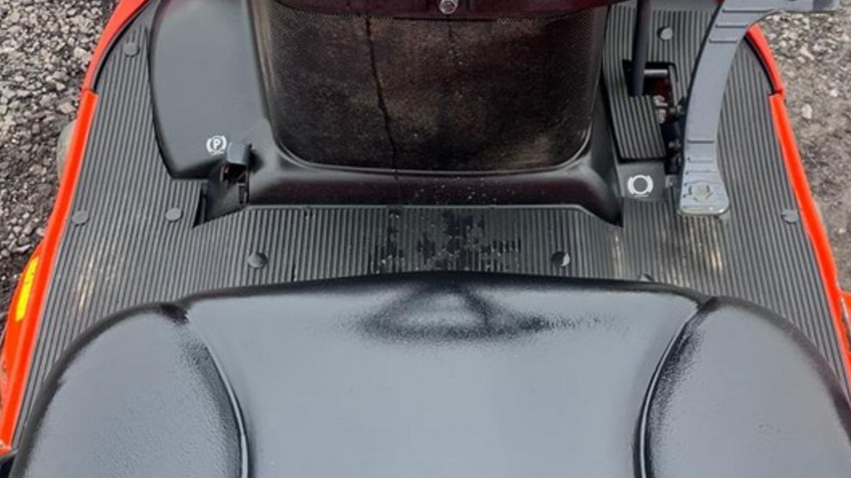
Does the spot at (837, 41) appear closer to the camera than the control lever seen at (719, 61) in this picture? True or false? false
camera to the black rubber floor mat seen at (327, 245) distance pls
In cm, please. 122.0 centimetres
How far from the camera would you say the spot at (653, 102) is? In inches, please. 51.1 inches
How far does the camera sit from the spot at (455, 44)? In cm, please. 115.4 centimetres
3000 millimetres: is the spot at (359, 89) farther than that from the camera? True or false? false
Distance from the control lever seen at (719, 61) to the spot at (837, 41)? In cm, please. 53.8 centimetres
